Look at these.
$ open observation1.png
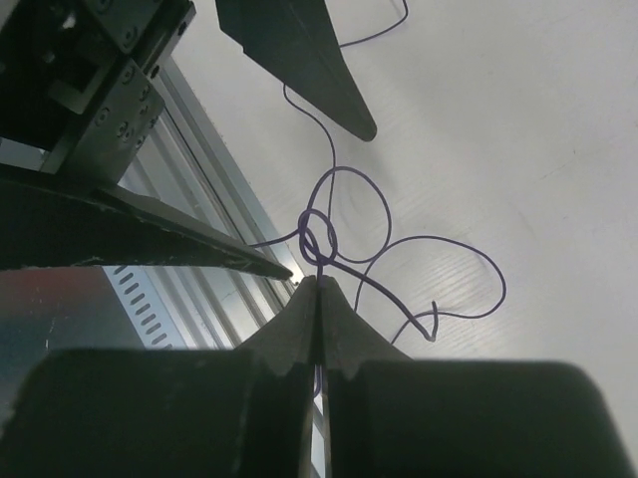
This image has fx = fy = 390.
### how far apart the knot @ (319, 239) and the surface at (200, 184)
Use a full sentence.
Measured point to point, the knot @ (319, 239) and the surface at (200, 184) are 11.9cm apart.

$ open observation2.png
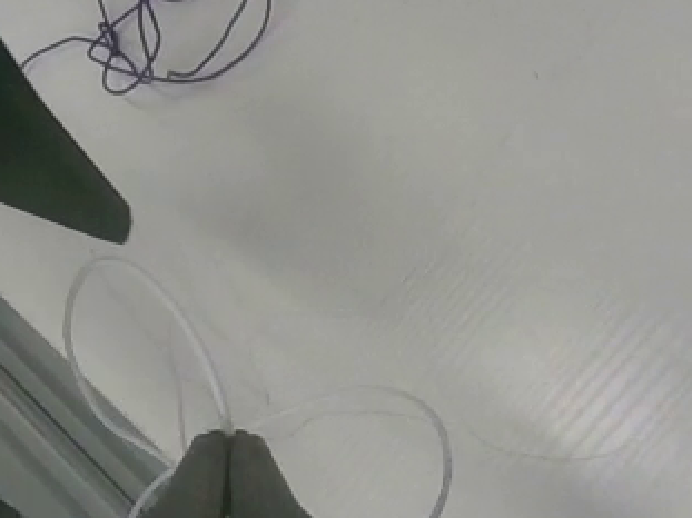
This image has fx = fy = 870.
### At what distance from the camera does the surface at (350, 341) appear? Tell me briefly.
Measured from the camera, the surface at (350, 341) is 37.7cm away.

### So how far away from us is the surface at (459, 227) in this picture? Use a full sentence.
From the viewpoint of this photo, the surface at (459, 227) is 37.3cm away.

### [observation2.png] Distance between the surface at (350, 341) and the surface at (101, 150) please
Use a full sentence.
The distance from the surface at (350, 341) to the surface at (101, 150) is 17.0cm.

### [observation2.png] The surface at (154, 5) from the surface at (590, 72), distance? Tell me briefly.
The surface at (154, 5) and the surface at (590, 72) are 21.7cm apart.

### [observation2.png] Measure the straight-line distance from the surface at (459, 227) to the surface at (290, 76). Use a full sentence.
The actual distance between the surface at (459, 227) and the surface at (290, 76) is close to 11.1cm.

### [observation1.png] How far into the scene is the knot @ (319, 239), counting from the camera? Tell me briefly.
The photo places the knot @ (319, 239) at a depth of 32.4cm.

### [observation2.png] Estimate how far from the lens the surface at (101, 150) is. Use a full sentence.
Looking through the camera, the surface at (101, 150) is about 44.1cm away.

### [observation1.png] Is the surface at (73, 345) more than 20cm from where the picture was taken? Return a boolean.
True

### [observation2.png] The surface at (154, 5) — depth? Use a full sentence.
The distance from the camera to the surface at (154, 5) is 44.8cm.

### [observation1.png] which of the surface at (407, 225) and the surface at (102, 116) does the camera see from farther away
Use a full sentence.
Comparing how far the surface at (407, 225) and the surface at (102, 116) are from the camera, the farther is the surface at (407, 225).

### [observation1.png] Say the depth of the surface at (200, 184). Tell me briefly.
The camera is separated from the surface at (200, 184) by 34.7cm.

